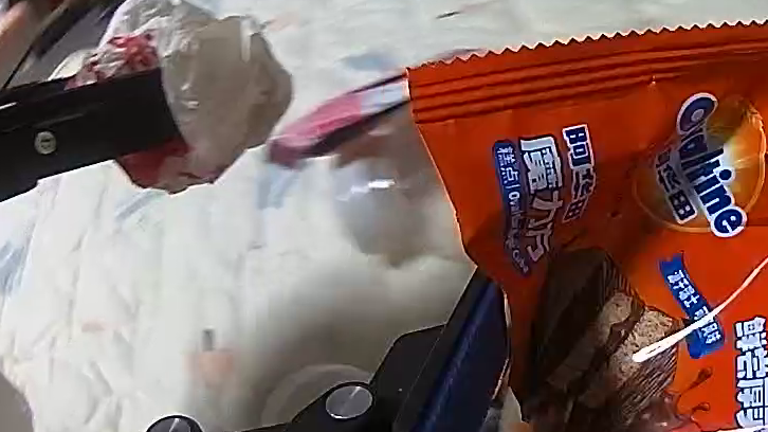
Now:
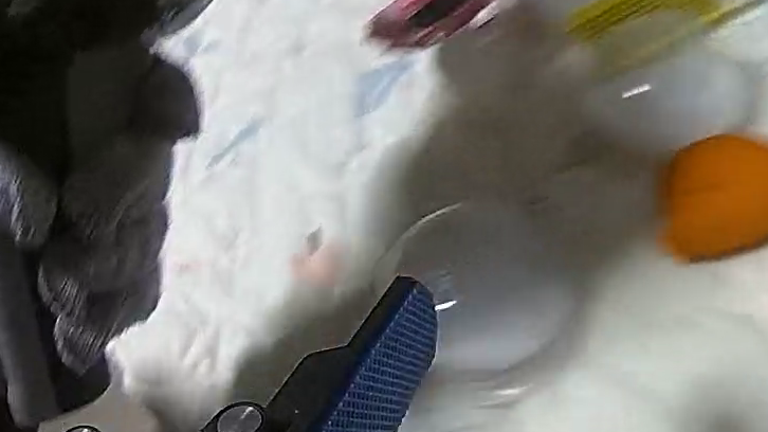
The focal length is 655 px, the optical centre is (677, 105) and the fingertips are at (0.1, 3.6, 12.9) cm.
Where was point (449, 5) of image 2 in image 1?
[343, 136]
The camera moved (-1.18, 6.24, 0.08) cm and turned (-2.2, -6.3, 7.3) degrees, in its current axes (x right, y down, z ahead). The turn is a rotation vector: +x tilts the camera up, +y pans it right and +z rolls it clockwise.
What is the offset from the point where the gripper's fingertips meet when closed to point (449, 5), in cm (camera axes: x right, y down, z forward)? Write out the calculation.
Same point in image 1: (343, 136)
Lens distortion: too large to triangulate
Depth ~ 24.1 cm
Right of the camera ~ -8.9 cm
Down from the camera ~ -3.9 cm
From the fingertips = (right, down, depth) - fingertips = (-8.9, -3.9, 24.1) - (0.1, 3.6, 12.9) = (-9.0, -7.5, 11.2) cm
Is that point where the fingertips would close? no
